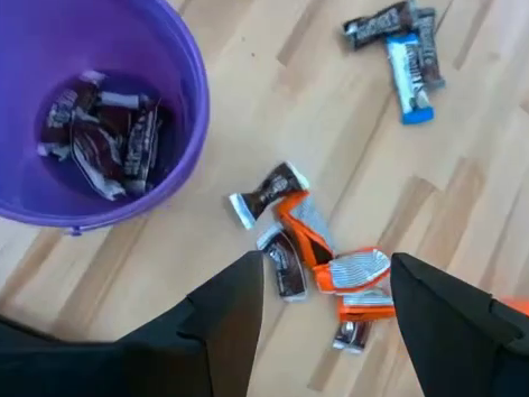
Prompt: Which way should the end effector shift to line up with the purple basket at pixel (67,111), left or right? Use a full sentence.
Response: Compared with the jaws, the purple basket at pixel (67,111) is off to the left.

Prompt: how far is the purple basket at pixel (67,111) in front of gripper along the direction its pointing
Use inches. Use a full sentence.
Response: The along-axis distance from the fingertips to the purple basket at pixel (67,111) works out to 7 inches.

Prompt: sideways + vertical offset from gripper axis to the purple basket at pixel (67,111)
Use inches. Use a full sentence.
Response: It's 7 inches to the left and 1 inch up in the gripper's frame.

